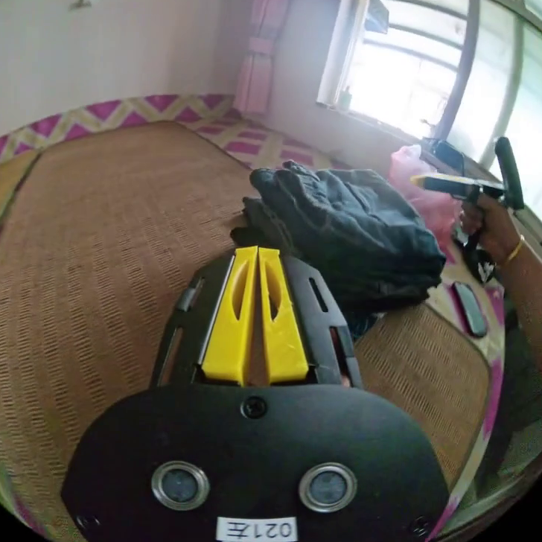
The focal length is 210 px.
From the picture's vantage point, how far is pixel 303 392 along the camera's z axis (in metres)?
0.054

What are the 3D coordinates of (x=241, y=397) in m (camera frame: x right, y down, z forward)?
(-0.008, 0.035, 0.053)

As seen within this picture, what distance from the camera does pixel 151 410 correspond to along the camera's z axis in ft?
0.151

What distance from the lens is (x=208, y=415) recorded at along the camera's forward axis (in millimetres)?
48

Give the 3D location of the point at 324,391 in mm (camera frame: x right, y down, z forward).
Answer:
(15, 35, 55)

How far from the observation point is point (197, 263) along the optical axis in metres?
0.387

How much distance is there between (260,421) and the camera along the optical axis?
0.048m

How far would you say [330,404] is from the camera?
5.1 centimetres

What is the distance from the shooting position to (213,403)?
0.166 ft

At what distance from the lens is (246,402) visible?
0.052 metres

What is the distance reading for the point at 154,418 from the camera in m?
0.045
